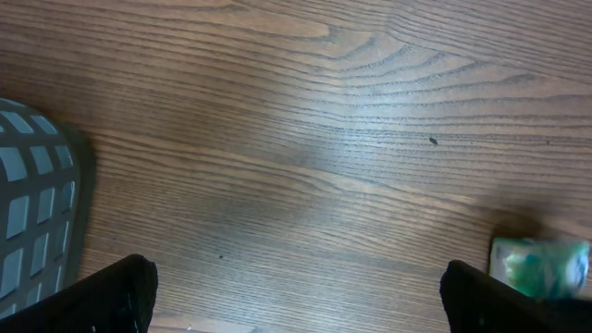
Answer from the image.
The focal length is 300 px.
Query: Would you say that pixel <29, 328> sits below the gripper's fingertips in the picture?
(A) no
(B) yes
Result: (B) yes
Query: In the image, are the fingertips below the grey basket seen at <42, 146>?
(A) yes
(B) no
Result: (A) yes
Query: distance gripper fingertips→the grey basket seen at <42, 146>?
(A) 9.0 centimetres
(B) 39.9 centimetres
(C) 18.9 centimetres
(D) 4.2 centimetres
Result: (C) 18.9 centimetres
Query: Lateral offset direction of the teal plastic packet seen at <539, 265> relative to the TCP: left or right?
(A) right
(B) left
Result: (A) right
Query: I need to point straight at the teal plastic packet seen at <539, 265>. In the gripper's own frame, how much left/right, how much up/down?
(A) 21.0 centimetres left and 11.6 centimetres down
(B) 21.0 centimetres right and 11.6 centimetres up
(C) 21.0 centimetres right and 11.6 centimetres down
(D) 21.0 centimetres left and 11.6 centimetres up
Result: (C) 21.0 centimetres right and 11.6 centimetres down
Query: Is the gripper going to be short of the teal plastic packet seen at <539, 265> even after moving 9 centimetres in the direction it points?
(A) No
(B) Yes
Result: (B) Yes
